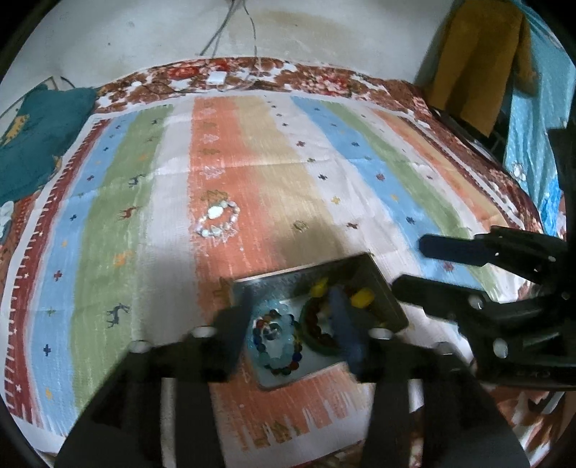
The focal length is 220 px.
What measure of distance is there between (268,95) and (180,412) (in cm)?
78.8

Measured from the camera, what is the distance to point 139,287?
0.677 feet

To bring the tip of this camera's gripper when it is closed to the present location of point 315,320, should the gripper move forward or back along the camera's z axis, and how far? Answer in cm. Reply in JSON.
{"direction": "forward", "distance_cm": 9.5}

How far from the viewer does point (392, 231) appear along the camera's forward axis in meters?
0.333

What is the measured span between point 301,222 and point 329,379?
0.209 meters

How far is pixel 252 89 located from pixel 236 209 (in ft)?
1.953

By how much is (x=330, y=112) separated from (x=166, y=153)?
0.504 meters

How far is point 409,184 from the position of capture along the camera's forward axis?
0.444m

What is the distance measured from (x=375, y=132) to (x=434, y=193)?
10.71 inches

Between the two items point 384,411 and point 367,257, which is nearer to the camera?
point 384,411

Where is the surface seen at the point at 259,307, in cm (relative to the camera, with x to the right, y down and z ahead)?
(-3.3, 7.2, 22.0)

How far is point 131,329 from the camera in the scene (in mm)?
174

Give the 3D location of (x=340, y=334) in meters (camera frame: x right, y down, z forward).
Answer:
(0.022, 0.043, 0.091)

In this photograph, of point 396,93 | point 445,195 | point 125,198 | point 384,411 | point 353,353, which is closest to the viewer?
point 384,411

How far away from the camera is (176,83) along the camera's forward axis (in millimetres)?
608

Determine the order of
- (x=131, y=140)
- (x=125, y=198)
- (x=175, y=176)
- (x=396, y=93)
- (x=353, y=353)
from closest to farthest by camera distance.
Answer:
(x=353, y=353) < (x=125, y=198) < (x=175, y=176) < (x=131, y=140) < (x=396, y=93)

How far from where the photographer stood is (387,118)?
0.728m

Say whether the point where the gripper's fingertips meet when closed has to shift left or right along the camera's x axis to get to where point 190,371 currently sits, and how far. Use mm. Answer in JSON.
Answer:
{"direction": "left", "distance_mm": 33}

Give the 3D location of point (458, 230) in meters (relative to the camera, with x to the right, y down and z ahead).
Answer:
(0.357, -0.016, 0.376)

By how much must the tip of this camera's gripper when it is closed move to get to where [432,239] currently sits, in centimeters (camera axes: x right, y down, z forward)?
(9.8, -3.4, 0.1)

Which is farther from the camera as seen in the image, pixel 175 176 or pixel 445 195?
pixel 445 195

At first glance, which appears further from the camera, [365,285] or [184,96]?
[184,96]

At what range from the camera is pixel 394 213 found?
1.190 ft

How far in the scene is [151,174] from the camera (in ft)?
1.063

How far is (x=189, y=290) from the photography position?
0.727ft

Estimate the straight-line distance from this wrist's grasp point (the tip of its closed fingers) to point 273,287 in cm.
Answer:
7.3

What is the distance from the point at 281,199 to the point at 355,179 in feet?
0.536
